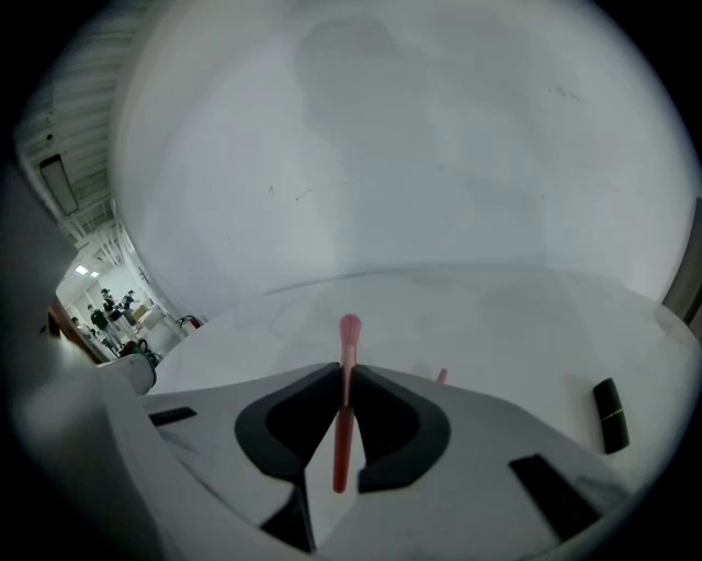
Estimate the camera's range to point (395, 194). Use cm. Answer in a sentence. Point (395, 194) lies at roughly 24.5 cm from the camera.
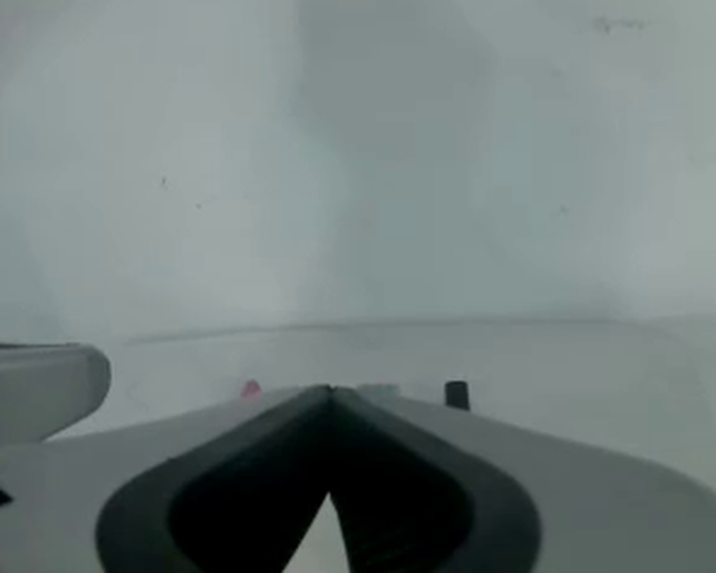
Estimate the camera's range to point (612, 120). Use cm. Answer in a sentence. Point (612, 120) lies at roughly 29.8 cm from the camera.
